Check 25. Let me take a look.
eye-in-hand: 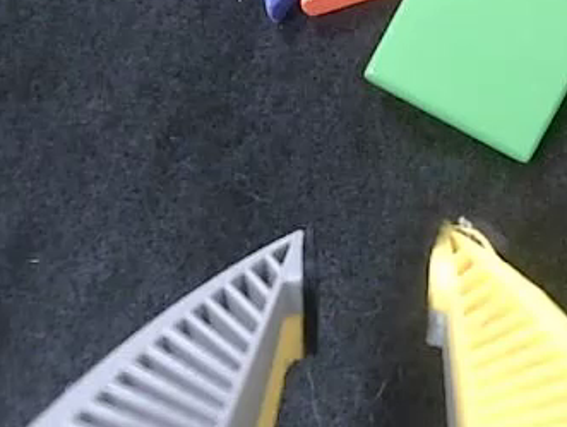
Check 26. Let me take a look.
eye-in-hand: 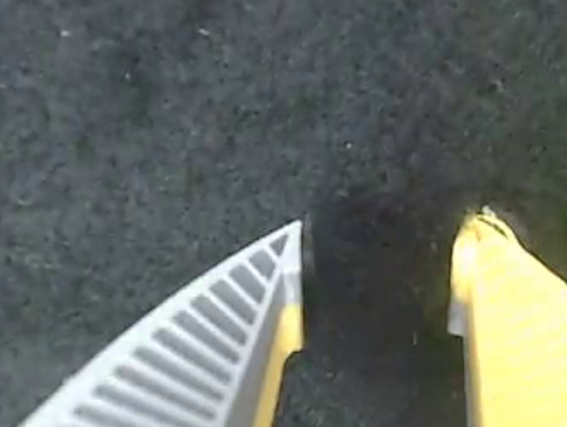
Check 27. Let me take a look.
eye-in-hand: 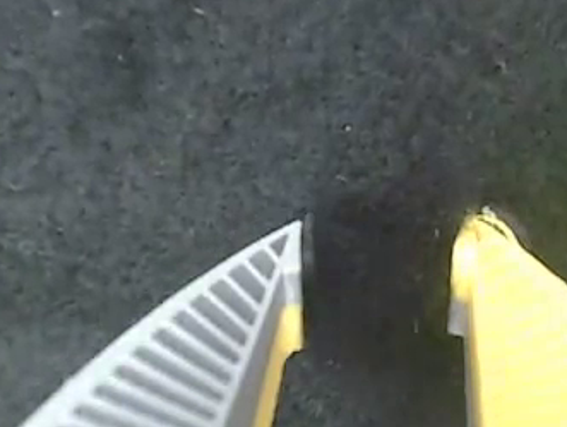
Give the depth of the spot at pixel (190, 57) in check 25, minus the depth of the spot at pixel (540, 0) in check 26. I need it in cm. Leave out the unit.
3.4
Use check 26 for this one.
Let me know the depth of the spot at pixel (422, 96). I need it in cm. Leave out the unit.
13.7
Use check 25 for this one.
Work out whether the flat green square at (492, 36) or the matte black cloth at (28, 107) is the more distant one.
matte black cloth
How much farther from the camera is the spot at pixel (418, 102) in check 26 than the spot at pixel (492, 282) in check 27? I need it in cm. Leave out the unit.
2.7
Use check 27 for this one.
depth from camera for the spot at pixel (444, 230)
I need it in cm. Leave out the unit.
14.1
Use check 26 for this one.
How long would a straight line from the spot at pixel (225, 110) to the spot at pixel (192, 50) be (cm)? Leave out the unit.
1.2
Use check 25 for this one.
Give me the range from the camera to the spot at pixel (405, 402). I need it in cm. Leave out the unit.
14.8
